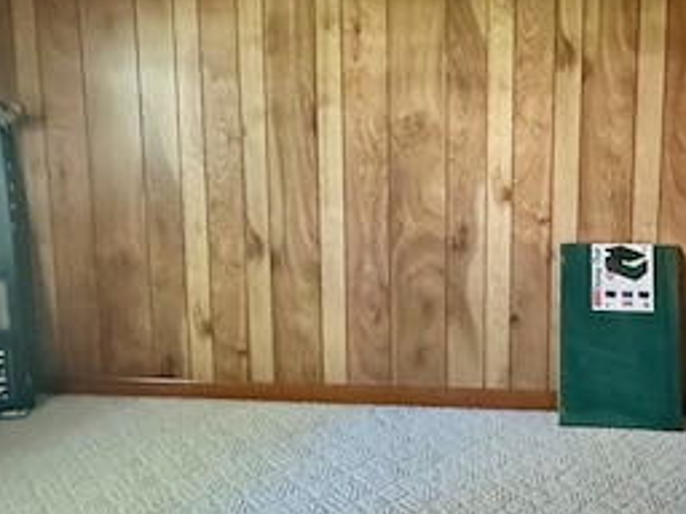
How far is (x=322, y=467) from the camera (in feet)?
7.88

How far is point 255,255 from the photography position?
2795mm

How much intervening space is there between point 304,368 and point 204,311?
475 mm

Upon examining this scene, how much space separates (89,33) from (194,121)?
1.77ft

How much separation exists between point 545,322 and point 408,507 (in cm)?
91

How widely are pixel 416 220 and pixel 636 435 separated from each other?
115cm

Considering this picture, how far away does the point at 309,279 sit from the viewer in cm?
277

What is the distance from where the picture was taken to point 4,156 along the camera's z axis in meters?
2.77

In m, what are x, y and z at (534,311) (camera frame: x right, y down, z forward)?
(0.78, 0.20, 2.62)

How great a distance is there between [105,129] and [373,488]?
1.73 meters

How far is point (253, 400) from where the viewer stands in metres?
2.93

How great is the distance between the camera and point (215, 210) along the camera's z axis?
2777 mm

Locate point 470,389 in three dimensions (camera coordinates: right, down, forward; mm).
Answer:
(542, 519, 2737)

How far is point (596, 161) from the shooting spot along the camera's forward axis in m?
2.43

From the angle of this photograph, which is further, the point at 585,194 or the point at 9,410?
the point at 9,410

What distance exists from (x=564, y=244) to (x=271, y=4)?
1.48m

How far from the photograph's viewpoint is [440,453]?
7.97ft

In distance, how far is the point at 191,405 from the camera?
9.60 ft

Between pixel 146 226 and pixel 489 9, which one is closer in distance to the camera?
pixel 489 9

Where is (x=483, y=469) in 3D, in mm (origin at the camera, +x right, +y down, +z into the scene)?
(499, 704, 2312)
